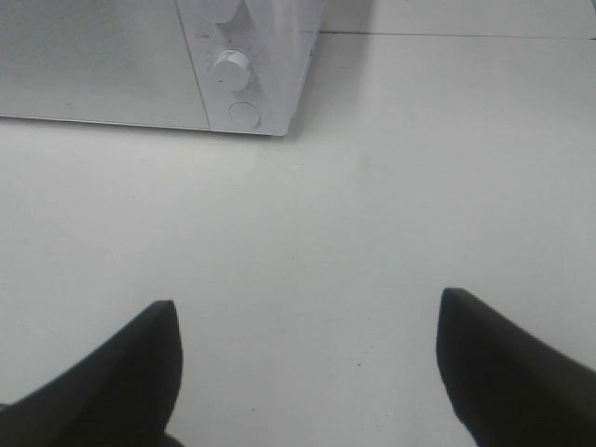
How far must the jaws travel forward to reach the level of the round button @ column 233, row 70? 38.1 cm
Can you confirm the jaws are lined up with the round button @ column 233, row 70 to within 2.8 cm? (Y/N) N
